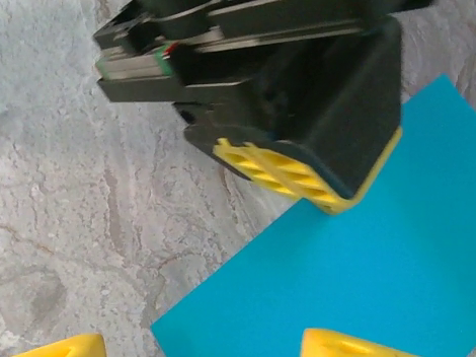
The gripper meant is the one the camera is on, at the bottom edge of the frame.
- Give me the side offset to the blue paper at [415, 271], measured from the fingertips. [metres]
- Something like 0.090m to the right.
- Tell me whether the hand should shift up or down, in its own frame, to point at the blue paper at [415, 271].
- The gripper should go down.
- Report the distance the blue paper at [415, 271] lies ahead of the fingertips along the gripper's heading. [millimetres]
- Looks like 68mm.
